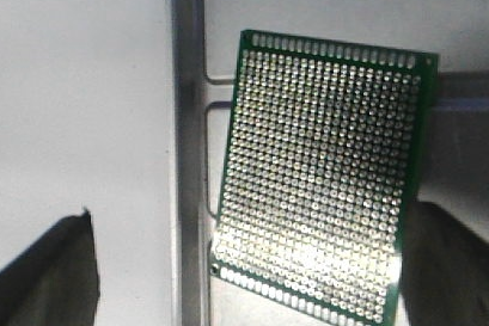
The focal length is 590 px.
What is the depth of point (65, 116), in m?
0.233
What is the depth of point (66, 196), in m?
0.233
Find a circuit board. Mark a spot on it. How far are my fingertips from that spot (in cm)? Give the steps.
Where the fingertips would meet: at (251, 254), depth ≈ 11.7 cm
Circuit board: at (329, 117), depth ≈ 16.9 cm
Ahead = object depth − fingertip depth = 16.9 − 11.7 = 5.2 cm
Right of the fingertips ≈ 2.4 cm
Down from the fingertips ≈ -2.5 cm
Distance = √(ahead² + right² + down²) = √(5.2² + 2.4² + (-2.5)²) = 6.2 cm
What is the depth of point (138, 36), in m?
0.212
